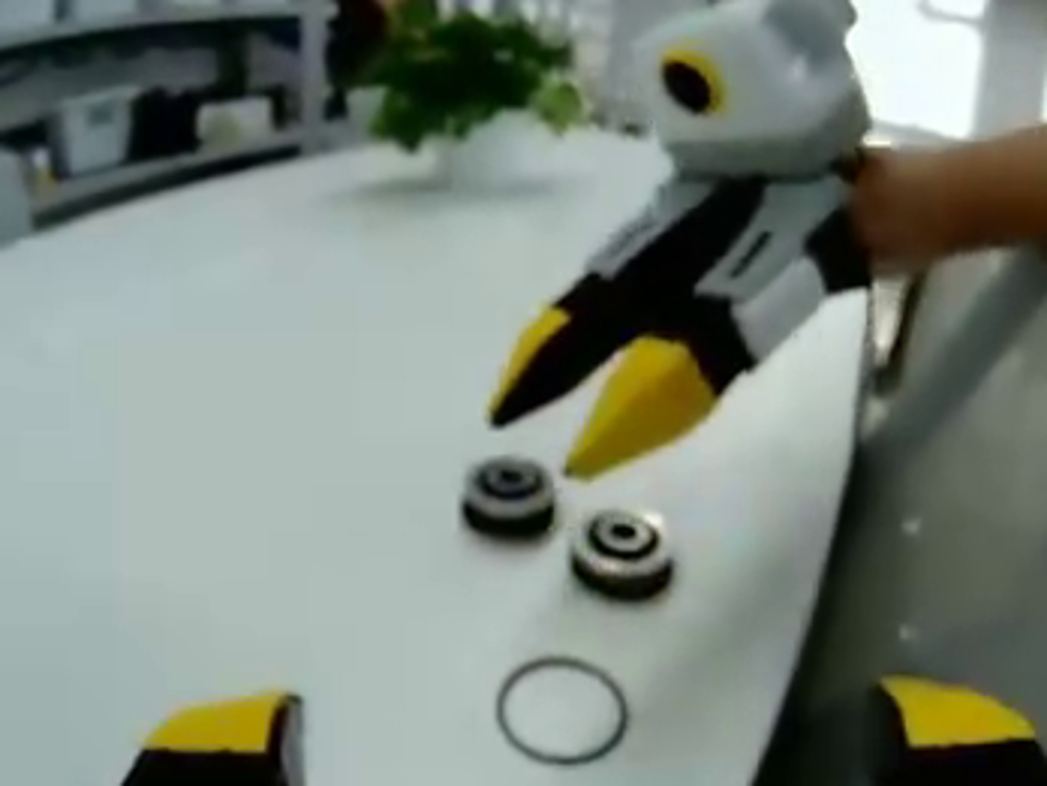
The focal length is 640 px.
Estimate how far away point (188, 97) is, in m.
1.912
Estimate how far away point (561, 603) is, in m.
0.245
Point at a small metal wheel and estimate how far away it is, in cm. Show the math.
Location: (624, 561)
Endpoints: (573, 555), (672, 555)
Apparent size = 672 - 573 = 99 px
Real size ≈ 3.9 cm
Depth = focal length × real size / apparent size = 640 × 3.9 / 99 = 25.2 cm
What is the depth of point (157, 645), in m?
0.200
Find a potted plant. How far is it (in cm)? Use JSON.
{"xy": [470, 82], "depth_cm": 80.3}
